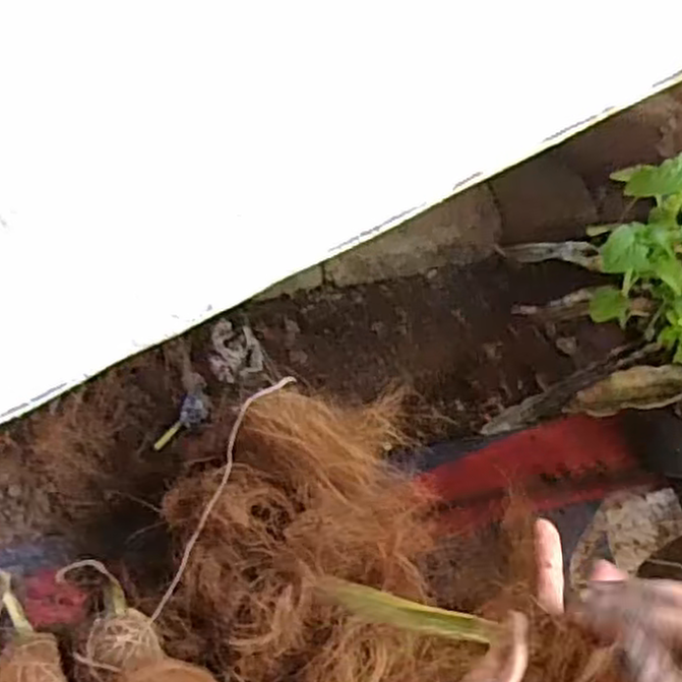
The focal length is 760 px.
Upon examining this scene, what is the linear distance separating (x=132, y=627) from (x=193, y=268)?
0.974 feet

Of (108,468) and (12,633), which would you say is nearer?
(12,633)

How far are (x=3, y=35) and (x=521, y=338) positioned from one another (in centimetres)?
55.4

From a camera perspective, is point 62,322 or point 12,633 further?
point 12,633

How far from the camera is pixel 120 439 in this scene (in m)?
0.796

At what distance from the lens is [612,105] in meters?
0.520

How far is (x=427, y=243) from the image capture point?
87.9 centimetres

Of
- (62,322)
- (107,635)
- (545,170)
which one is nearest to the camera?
(62,322)

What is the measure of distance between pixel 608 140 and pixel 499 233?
0.490ft

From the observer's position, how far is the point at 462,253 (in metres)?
0.893

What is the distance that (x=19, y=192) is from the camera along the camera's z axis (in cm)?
50.5

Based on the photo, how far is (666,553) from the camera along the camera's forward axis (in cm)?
66.0

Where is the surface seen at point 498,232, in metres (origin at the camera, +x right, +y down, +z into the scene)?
(0.184, -0.119, 0.900)

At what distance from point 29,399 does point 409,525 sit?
29.1cm

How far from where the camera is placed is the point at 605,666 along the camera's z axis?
248 millimetres

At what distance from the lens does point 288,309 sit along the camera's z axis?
88.8 cm

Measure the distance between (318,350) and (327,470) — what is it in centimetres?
27.4

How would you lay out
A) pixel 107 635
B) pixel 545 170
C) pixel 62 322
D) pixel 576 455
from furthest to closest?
1. pixel 545 170
2. pixel 576 455
3. pixel 107 635
4. pixel 62 322

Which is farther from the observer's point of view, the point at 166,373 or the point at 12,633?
the point at 166,373

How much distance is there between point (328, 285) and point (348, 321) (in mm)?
48

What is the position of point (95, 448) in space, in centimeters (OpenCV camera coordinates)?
(-24.5, 11.3, 78.8)

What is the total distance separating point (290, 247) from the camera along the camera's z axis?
1.750 ft

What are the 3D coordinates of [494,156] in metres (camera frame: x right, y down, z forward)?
(0.103, -0.116, 0.522)
